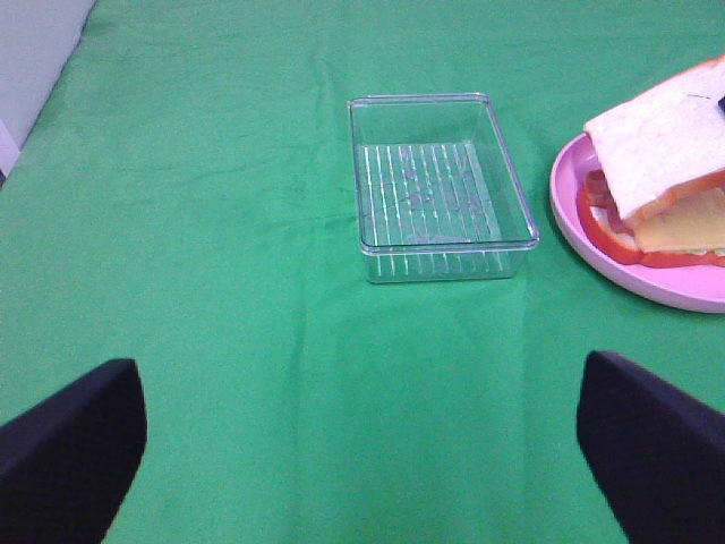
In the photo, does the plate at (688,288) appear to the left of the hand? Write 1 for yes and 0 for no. 0
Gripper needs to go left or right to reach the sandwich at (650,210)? right
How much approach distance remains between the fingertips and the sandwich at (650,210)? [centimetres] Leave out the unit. 30.8
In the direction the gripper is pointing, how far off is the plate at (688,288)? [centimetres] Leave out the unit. 29.3
